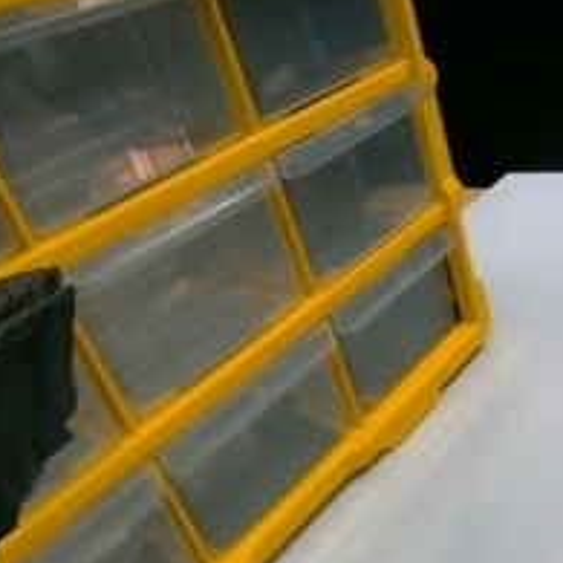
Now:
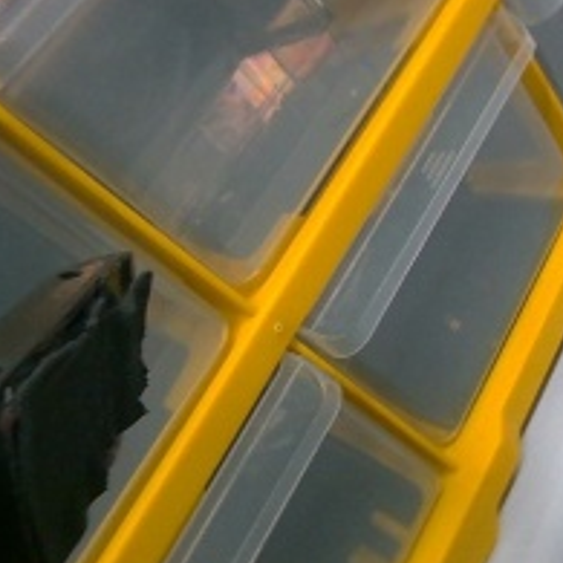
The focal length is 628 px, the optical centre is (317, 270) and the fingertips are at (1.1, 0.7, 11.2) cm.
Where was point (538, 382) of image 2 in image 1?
[281, 541]
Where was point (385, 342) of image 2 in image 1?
[199, 476]
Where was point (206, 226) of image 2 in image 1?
[124, 371]
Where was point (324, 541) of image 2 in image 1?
out of view
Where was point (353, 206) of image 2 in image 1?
[207, 397]
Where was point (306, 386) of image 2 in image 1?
[147, 484]
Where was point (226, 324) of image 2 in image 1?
[118, 435]
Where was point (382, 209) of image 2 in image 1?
[220, 405]
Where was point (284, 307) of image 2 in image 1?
[151, 437]
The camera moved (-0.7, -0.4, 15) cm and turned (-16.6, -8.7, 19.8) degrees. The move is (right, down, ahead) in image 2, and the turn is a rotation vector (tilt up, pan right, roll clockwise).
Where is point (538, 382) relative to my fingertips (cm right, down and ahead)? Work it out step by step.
Match in image 1: (281, 541)
Lens distortion: small
Corrected for the turn = (281, 541) rotated by (16.6, 8.7, -19.8) degrees = (433, 330)
Disparity in x = 433 - 538 = -105 px
Pixels from centre = 433 - 317 = 116 px
Depth = (focal length * move right - pixels from centre * move ahead) / disparity = (628 * (-0.7) - 116 * 15) / (-105) = (-439.6 - 1740) / (-105) = -2179.6 / (-105) = 20.8 cm
Right of the camera = (x - centre x) * depth / focal length = (538 - 317) * 20.8 / 628 = 7.3 cm
Down from the camera = (y - centre y) * depth / focal length = (382 - 270) * 20.8 / 628 = 3.7 cm
Offset = (right, down, depth) - fingertips = (7.3, 3.7, 20.8) - (1.1, 0.7, 11.2) = (6.2, 3.0, 9.6) cm
Would closing now pinch that exact spot? no
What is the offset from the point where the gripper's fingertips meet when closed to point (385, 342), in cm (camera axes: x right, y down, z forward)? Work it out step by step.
Match in image 1: (199, 476)
Lens distortion: small
Corrected for the turn = (199, 476) rotated by (16.6, 8.7, -19.8) degrees = (340, 299)
Disparity in x = 340 - 385 = -45 px
Pixels from centre = 340 - 317 = 23 px
Depth = (focal length * move right - pixels from centre * move ahead) / disparity = (628 * (-0.7) - 23 * 15) / (-45) = (-439.6 - 345) / (-45) = -784.6 / (-45) = 17.4 cm
Right of the camera = (x - centre x) * depth / focal length = (385 - 317) * 17.4 / 628 = 1.9 cm
Down from the camera = (y - centre y) * depth / focal length = (342 - 270) * 17.4 / 628 = 2.0 cm
Offset = (right, down, depth) - fingertips = (1.9, 2.0, 17.4) - (1.1, 0.7, 11.2) = (0.8, 1.3, 6.2) cm
Would closing now pinch that exact spot? no
